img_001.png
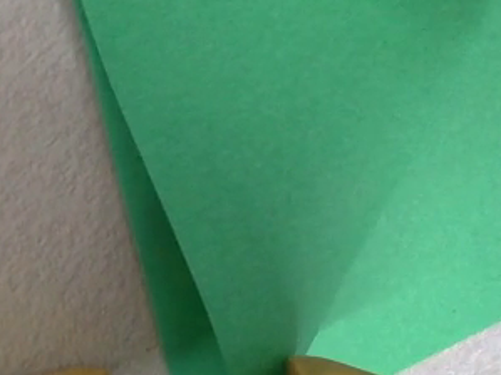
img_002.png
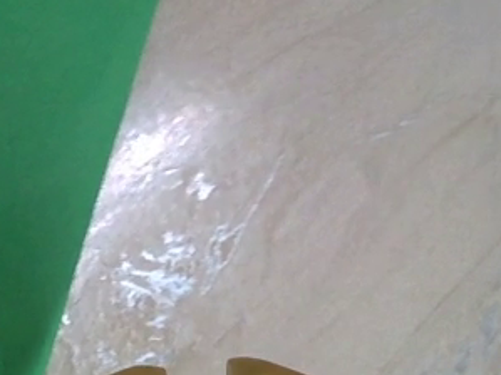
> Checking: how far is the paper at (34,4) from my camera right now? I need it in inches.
Approx. 4 inches.
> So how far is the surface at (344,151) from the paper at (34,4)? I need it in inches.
Approx. 3 inches.
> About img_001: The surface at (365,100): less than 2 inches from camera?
Nope.
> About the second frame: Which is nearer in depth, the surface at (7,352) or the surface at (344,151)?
The surface at (7,352).
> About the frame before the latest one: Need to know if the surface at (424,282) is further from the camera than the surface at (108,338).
Yep.
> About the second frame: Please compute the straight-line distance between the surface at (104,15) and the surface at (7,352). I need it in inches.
Approx. 2 inches.
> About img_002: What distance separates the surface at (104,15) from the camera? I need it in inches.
Approx. 4 inches.
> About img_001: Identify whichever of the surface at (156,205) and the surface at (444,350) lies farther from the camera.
The surface at (444,350).
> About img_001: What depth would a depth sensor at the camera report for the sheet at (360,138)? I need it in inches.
Approx. 4 inches.
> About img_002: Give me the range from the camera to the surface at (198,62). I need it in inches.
Approx. 5 inches.
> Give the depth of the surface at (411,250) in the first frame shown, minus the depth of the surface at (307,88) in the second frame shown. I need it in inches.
-1 inch.
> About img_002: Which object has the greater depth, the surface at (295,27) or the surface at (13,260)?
The surface at (295,27).
